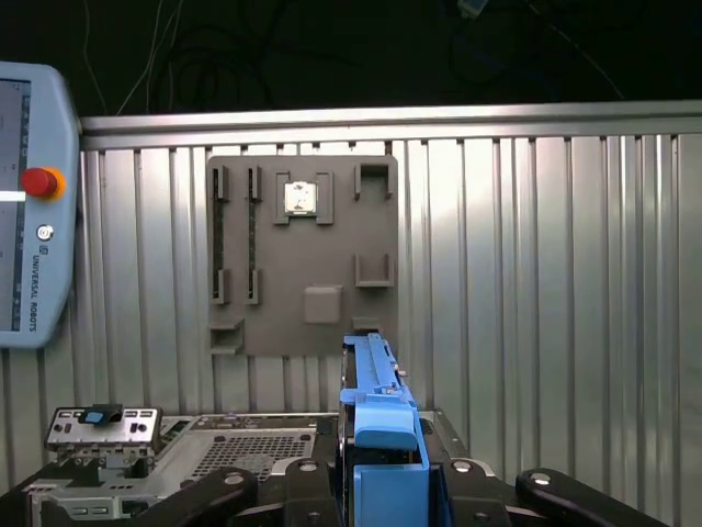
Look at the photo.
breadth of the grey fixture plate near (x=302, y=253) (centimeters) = 20.1
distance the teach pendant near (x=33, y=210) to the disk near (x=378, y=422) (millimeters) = 477
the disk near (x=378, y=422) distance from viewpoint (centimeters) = 12.7
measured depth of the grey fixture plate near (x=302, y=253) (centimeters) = 47.3
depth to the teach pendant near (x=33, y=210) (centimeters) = 44.6
